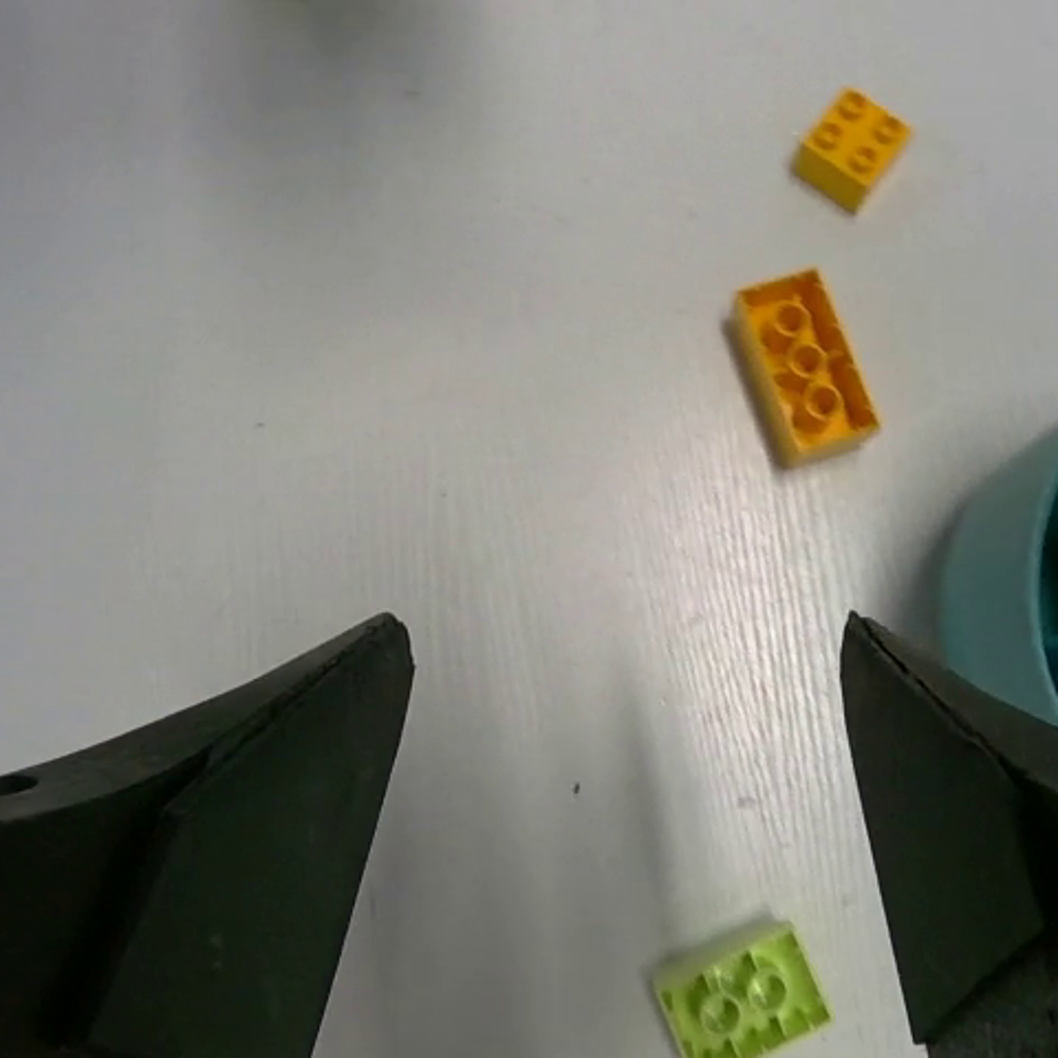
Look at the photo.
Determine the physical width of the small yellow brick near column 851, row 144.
Looks like 3.1 cm.
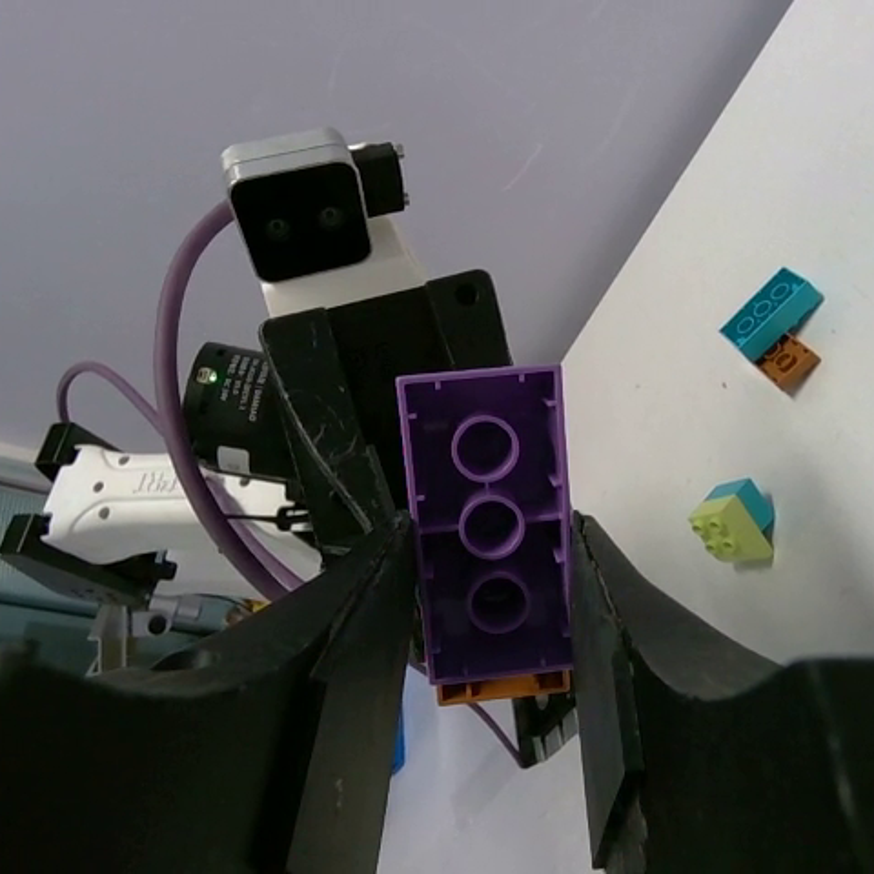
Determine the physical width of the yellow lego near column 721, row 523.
Looks like 3.5 cm.
